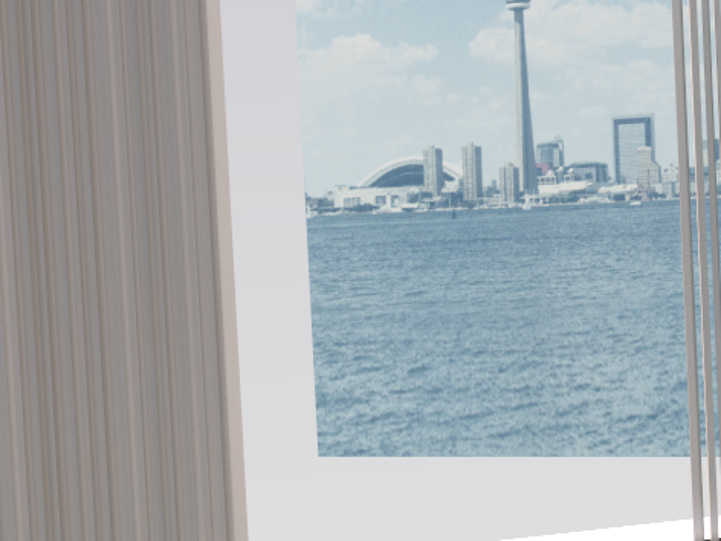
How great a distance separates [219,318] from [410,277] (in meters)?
30.6

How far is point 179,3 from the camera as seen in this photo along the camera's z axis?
255 cm

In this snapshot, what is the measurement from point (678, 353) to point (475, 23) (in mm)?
9184

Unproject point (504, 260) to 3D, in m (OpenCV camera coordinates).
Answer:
(3.46, -0.24, 32.31)

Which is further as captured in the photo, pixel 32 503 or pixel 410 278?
pixel 410 278

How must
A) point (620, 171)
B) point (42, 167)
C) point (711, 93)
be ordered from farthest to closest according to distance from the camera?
1. point (620, 171)
2. point (711, 93)
3. point (42, 167)

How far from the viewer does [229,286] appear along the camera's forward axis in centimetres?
260

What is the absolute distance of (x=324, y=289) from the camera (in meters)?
33.9

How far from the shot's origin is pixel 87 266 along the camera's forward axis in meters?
2.52

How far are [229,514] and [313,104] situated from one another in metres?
31.5

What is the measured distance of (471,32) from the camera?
32301 millimetres

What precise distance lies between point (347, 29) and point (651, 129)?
788 centimetres

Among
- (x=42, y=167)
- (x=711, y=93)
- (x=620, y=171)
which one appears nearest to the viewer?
(x=42, y=167)

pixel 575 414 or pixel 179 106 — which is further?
pixel 575 414

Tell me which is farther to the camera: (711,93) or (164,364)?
(711,93)

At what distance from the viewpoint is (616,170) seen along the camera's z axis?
31301mm

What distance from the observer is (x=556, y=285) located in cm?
3191

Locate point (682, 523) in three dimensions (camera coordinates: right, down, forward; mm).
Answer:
(721, 568, 2998)

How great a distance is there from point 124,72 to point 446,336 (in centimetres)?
3054

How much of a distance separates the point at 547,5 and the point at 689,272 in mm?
29793

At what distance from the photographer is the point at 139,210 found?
2.54 meters

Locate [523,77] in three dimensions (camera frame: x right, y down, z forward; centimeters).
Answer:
(386, -459, 3191)

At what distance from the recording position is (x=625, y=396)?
3150 centimetres
